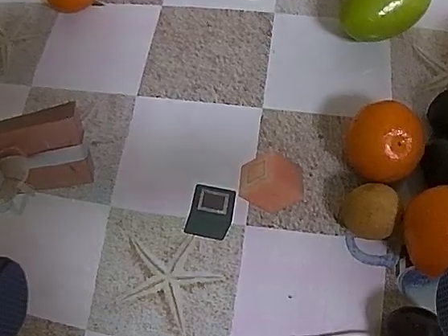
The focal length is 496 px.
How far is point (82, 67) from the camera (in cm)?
27.6
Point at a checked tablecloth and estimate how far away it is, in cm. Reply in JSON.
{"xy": [155, 66], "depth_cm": 27.1}
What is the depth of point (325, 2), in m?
0.28
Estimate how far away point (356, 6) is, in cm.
24.5
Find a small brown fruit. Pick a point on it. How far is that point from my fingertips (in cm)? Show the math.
Where the fingertips would meet: pixel (227, 245), depth ≈ 13.1 cm
Small brown fruit: pixel (370, 211), depth ≈ 20.6 cm
Forward = object depth - fingertip depth = 20.6 - 13.1 = 7.5 cm
Right of the fingertips ≈ 6.2 cm
Down from the fingertips ≈ 0.6 cm
Distance = sqrt(forward^2 + right^2 + down^2) = sqrt(7.5^2 + 6.2^2 + 0.6^2) = 9.7 cm
